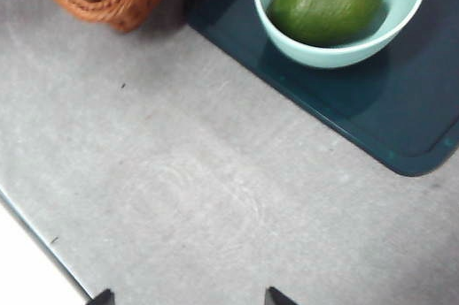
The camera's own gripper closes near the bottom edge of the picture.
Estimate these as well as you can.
What is the fingertip distance to the bowl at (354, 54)?

approximately 0.245 metres

how far forward along the approach axis is the basket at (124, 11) relative to the finger tips

approximately 0.264 metres

Is the dark tray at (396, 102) leftwards compared to the claw?

no

What's the approach distance from the fingertips to the dark tray?

approximately 0.224 metres

side-to-side offset of the basket from fingertips

left 0.053 metres

What vertical offset, in the gripper frame, lies between the basket and the gripper's approach axis?

up 0.102 metres

